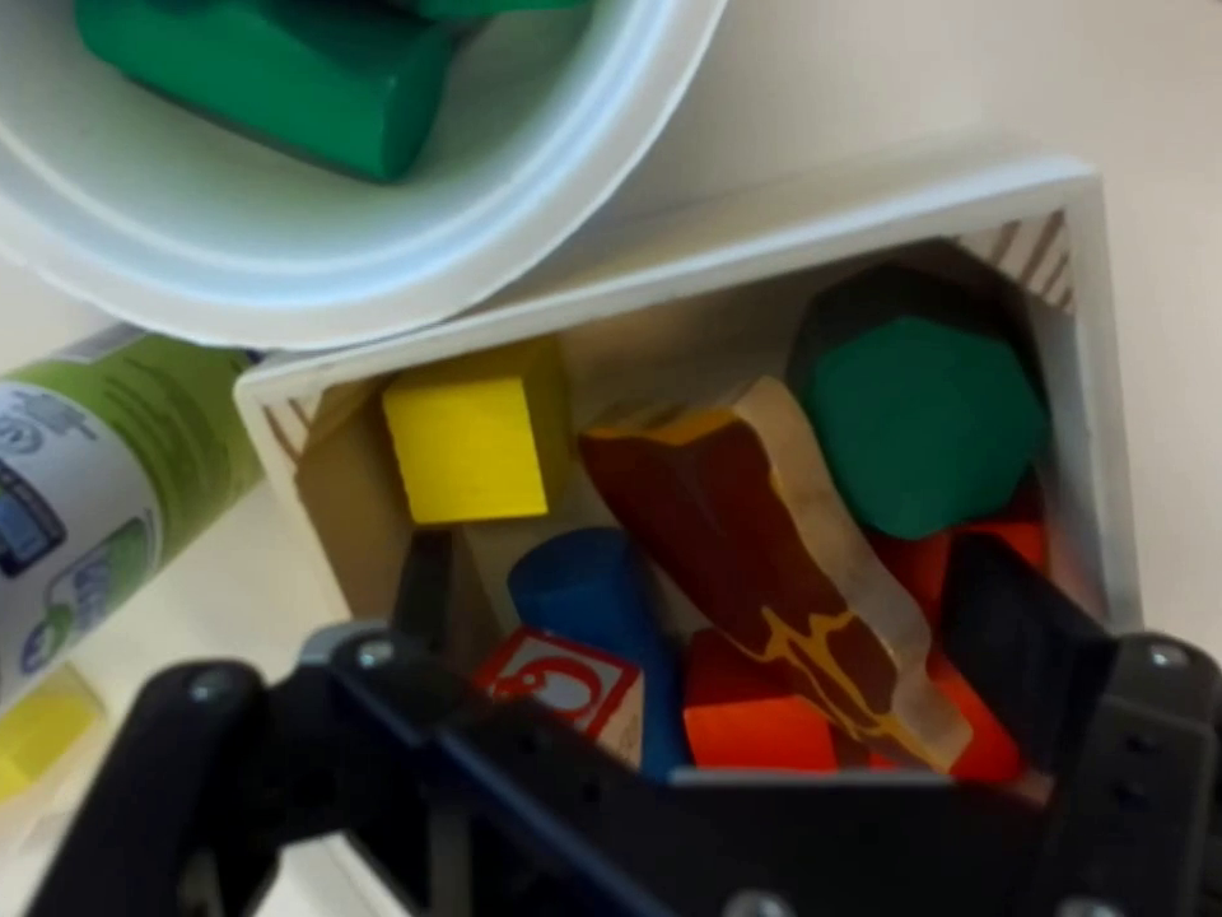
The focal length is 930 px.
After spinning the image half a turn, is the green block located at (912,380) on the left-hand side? Yes.
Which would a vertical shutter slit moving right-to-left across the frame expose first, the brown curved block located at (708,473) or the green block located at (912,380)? The green block.
